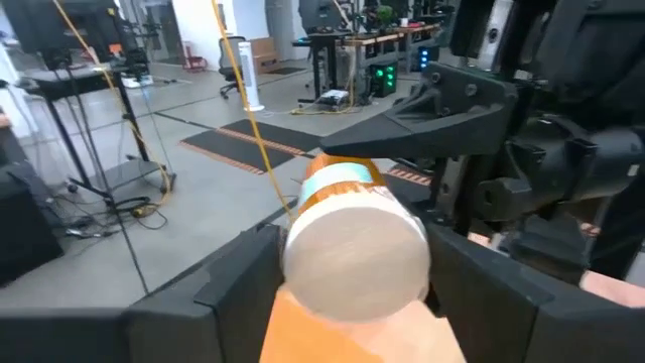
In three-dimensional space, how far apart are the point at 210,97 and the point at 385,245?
19.2 feet.
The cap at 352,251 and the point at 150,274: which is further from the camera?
The point at 150,274.
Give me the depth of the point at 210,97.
17.8 feet.
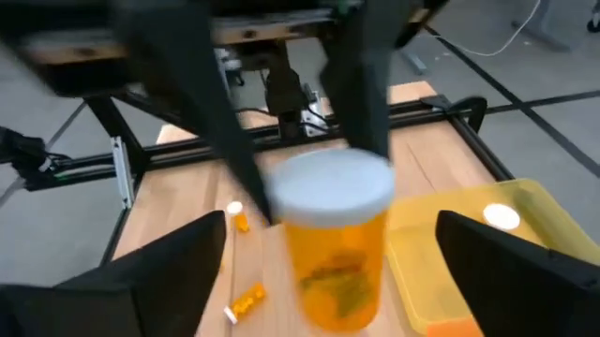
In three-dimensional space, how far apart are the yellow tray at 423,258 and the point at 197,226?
1.5 feet.
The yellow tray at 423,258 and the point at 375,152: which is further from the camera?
The yellow tray at 423,258.
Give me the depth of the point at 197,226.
0.3 feet.
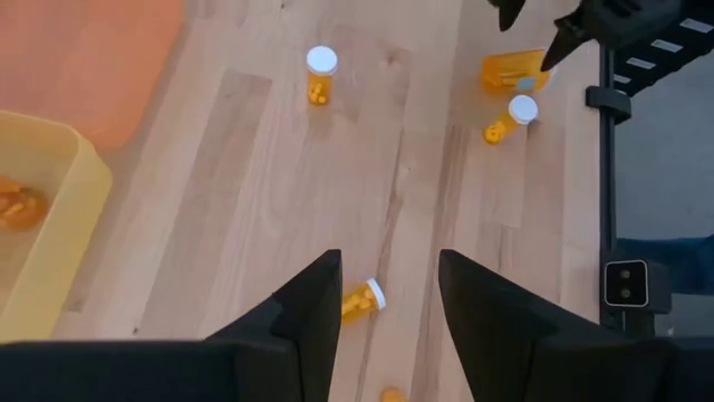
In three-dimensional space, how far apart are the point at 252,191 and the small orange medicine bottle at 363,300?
0.5 feet.
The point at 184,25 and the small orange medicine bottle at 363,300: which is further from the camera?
The point at 184,25.
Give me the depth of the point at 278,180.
1.1 feet.
